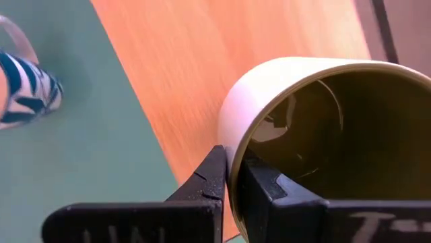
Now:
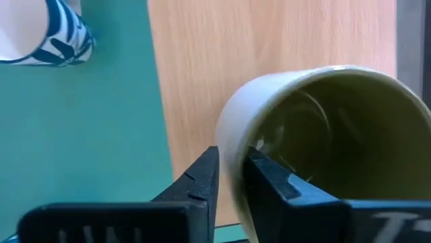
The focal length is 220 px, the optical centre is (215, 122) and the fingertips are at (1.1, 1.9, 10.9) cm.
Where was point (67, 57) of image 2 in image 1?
[37, 110]
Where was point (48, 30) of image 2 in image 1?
[9, 90]
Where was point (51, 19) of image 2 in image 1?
[10, 79]
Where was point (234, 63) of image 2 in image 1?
[212, 70]
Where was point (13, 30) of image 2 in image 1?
out of view
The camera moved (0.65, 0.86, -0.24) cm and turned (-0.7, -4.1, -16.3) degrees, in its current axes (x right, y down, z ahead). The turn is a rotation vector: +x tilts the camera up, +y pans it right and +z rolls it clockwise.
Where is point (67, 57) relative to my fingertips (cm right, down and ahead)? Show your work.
In image 1: (37, 110)
Lens distortion: small
Corrected for the turn = (37, 110) rotated by (0.7, 4.1, 16.3) degrees = (71, 63)
Disparity in y = 63 - 57 = 6 px, too small to triangulate
Depth by eye ≈ 25.1 cm
Right of the camera ≈ -17.2 cm
Down from the camera ≈ -7.5 cm
From the fingertips = (right, down, depth) - fingertips = (-17.2, -7.5, 25.1) - (1.1, 1.9, 10.9) = (-18.3, -9.4, 14.2) cm
Is that point where the fingertips would close? no
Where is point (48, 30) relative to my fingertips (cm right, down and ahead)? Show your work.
In image 1: (9, 90)
Lens distortion: small
Corrected for the turn = (9, 90) rotated by (0.7, 4.1, 16.3) degrees = (52, 38)
Disparity in y = 38 - 30 = 8 px, too small to triangulate
Depth by eye ≈ 19.9 cm
Right of the camera ≈ -15.4 cm
Down from the camera ≈ -8.5 cm
From the fingertips = (right, down, depth) - fingertips = (-15.4, -8.5, 19.9) - (1.1, 1.9, 10.9) = (-16.5, -10.4, 9.0) cm
Is that point where the fingertips would close? no
